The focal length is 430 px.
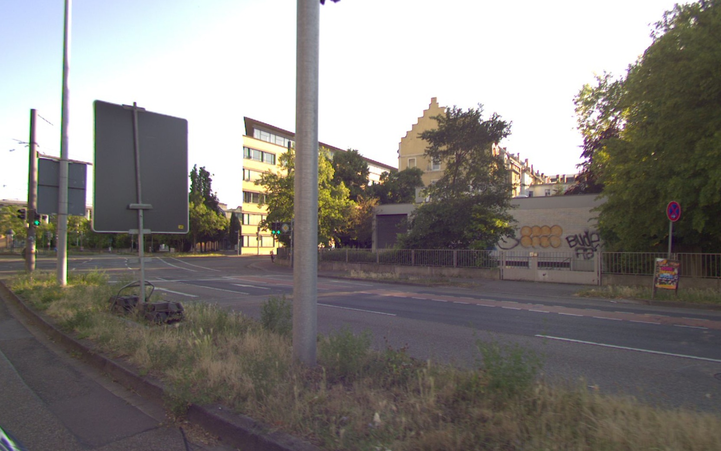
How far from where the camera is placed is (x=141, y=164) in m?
7.13

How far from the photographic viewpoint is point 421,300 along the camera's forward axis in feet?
43.7

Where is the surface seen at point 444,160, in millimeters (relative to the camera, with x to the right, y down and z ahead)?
(4489, -3375, 23345)

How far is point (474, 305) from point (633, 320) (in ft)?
12.3

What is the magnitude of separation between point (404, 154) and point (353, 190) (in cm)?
2351

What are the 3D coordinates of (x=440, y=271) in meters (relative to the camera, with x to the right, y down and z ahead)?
(4.02, 2.25, 21.87)

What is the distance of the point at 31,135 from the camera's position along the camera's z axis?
21247mm

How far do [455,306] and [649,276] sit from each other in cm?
945

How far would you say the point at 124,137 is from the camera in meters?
6.98

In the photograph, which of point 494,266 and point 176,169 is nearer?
point 176,169

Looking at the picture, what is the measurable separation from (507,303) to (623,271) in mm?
9675

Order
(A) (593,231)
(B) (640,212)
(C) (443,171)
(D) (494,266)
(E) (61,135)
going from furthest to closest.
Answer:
(A) (593,231)
(C) (443,171)
(D) (494,266)
(B) (640,212)
(E) (61,135)

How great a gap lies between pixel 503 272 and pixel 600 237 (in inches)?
517

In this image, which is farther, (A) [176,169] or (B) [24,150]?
(B) [24,150]

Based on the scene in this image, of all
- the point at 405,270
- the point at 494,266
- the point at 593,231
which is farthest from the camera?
the point at 593,231

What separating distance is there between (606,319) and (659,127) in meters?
12.0

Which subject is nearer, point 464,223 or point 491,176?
point 464,223

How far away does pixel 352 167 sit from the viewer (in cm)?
4638

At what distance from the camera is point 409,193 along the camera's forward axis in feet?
170

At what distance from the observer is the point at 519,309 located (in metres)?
11.0

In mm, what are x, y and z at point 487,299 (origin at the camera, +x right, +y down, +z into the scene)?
(3980, 2249, 13565)

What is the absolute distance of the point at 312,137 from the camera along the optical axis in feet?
14.3

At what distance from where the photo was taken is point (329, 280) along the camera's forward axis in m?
23.0
